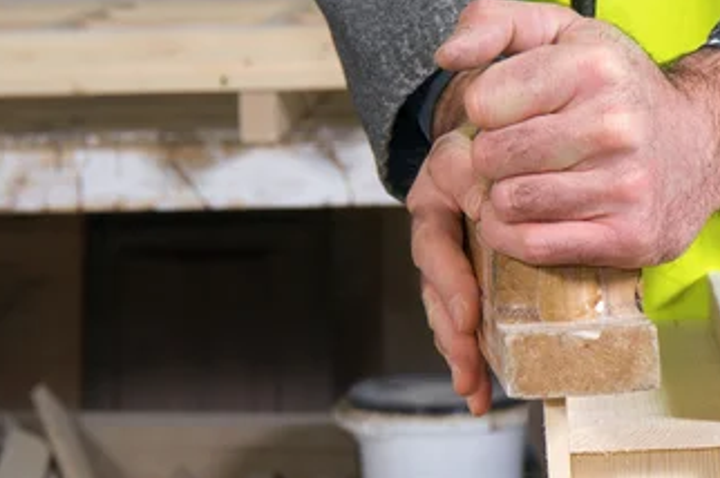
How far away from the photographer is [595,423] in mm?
1198

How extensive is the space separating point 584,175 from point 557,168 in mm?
18

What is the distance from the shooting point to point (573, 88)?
1102 mm

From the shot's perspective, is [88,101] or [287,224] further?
[287,224]

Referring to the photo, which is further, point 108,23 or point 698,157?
point 108,23

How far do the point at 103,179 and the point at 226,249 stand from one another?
4.58 ft

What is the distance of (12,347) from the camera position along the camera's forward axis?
4375 millimetres

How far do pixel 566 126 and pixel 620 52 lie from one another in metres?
0.06

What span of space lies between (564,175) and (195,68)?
1.83 meters

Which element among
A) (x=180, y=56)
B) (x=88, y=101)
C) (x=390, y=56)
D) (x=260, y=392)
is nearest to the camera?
(x=390, y=56)

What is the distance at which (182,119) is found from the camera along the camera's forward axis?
10.6ft

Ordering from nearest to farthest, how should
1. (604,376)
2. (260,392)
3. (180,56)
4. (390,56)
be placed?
(604,376), (390,56), (180,56), (260,392)

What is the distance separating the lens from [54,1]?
4328 mm

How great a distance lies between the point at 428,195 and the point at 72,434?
8.00ft

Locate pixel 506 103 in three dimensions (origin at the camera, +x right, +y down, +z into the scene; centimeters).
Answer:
(9, -9, 112)

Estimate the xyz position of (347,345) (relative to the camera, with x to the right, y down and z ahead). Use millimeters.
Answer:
(-30, 263, 4423)

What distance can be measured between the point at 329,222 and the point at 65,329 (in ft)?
2.26

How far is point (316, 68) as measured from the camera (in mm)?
2892

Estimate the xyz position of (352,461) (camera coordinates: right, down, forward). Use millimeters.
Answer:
(-16, 469, 3769)

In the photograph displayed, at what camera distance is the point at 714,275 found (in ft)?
4.74

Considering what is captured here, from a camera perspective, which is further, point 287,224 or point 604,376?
point 287,224

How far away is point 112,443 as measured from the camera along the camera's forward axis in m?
3.79

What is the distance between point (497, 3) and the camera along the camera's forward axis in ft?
3.90
